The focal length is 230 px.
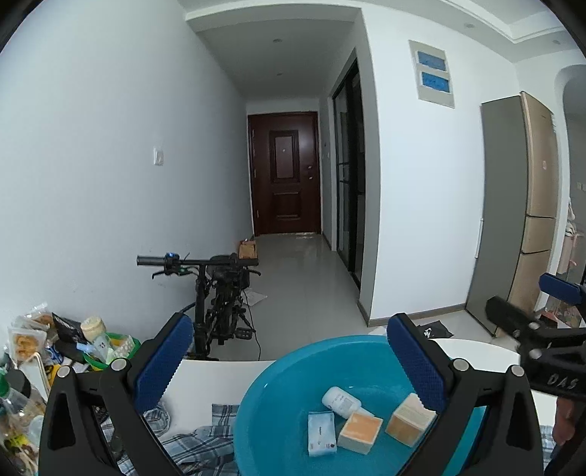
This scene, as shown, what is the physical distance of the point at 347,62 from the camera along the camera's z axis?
169.2 centimetres

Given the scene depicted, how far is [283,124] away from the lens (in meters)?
3.74

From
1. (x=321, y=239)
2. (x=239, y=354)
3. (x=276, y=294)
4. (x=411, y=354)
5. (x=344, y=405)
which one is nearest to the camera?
(x=411, y=354)

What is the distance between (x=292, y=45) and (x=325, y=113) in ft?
4.66

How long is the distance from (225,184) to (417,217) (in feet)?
6.41

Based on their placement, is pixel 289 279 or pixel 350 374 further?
pixel 289 279

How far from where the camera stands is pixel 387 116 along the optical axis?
1243 millimetres

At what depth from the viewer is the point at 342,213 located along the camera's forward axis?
288.8 centimetres

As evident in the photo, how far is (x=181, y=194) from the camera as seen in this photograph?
4.551 feet

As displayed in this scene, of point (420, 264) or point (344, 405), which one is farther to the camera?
point (420, 264)

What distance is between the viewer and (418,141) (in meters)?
1.28

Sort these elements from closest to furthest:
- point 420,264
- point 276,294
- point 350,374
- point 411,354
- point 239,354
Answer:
1. point 411,354
2. point 350,374
3. point 239,354
4. point 420,264
5. point 276,294

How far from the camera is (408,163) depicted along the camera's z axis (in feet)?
4.33

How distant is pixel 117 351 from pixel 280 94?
157.52 inches

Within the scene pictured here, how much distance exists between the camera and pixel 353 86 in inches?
76.44

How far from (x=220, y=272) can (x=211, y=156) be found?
128.7 cm

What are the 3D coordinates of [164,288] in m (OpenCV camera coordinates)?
(-0.696, 0.271, 1.115)

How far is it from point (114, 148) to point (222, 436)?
3.338 ft

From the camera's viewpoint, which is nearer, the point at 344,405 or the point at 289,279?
the point at 344,405

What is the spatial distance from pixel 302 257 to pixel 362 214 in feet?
3.97

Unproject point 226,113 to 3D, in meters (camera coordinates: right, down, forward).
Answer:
(-0.782, -1.493, 2.420)

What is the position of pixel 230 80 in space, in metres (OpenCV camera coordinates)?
(-0.804, -2.059, 2.468)

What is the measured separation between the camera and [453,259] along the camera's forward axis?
1500 mm
